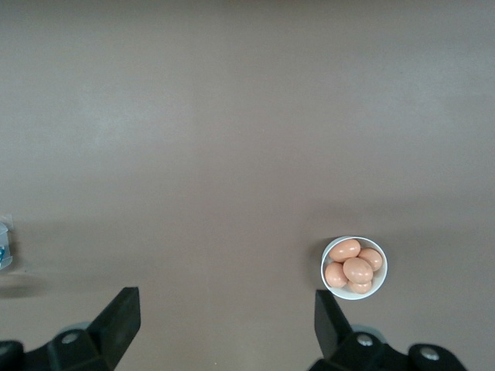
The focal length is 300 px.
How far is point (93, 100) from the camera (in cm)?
54.9
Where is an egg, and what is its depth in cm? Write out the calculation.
Pixel: (348, 249)
Edge pixels: (329, 256), (359, 245)
Size in the image = √((359 − 329)² + (256 − 245)²) = 32 px
True size ≈ 5.7 cm
Depth = focal length × true size / size in the image = 300 × 5.7 / 32 = 53.4 cm
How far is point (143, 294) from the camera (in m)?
0.597
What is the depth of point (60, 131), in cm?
55.9
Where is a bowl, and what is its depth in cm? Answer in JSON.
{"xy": [344, 293], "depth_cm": 53.9}
